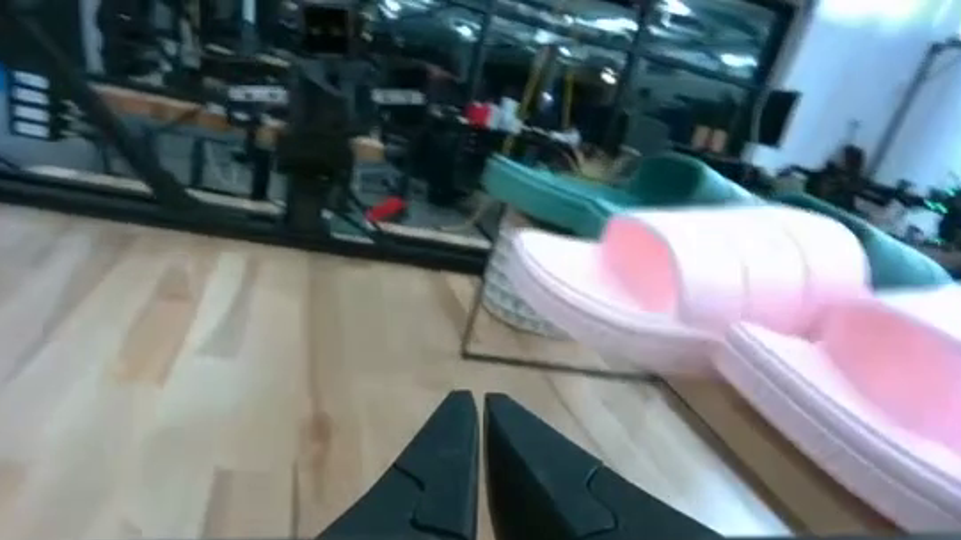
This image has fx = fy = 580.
**Question:** Tell me if the nearer-to-shelf pink slide at (686, 272) would slide into a 1 inch opening without touching the sides.
**Answer:** No

**Question:** Before I go further, how long is the nearer-to-shelf pink slide at (686, 272)? Answer in a sentence.
**Answer:** It's about 4.8 inches long.

